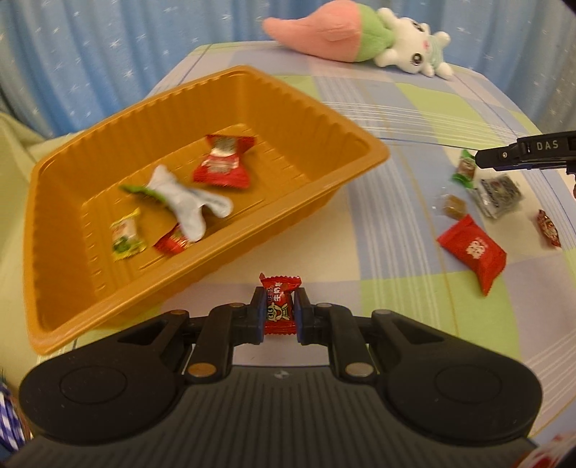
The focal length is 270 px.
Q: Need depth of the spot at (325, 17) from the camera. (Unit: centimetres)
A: 35.4 cm
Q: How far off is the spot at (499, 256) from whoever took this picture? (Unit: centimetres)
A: 17.3 cm
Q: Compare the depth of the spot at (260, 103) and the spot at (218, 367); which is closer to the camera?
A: the spot at (218, 367)
